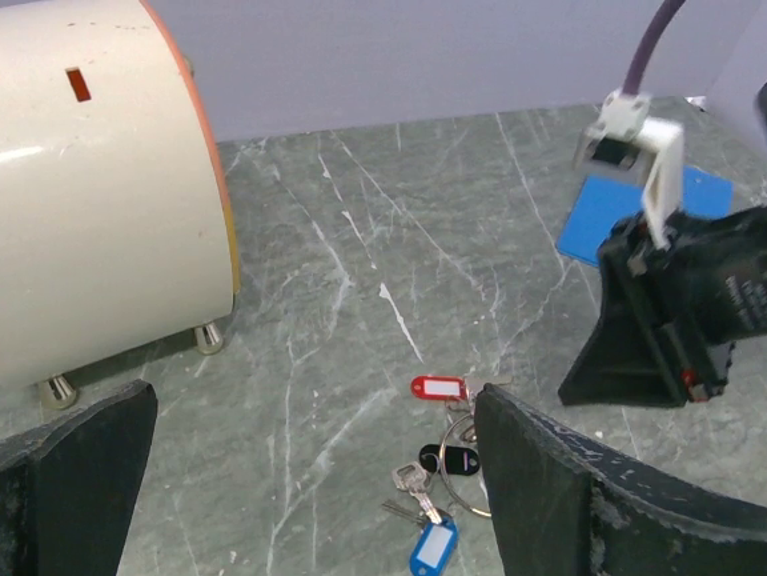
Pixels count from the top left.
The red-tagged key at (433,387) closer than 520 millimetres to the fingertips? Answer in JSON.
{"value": true}
